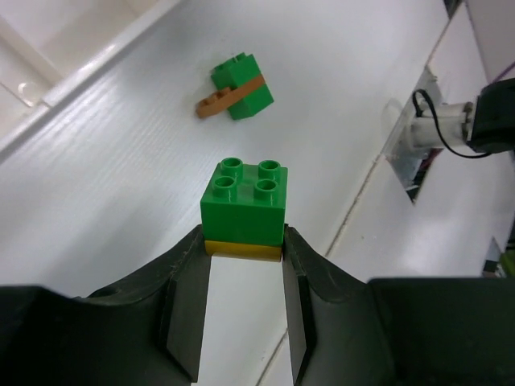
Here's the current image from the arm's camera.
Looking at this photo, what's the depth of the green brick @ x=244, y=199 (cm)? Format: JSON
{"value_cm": 11.7}

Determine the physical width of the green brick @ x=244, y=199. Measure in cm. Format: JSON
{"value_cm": 3.1}

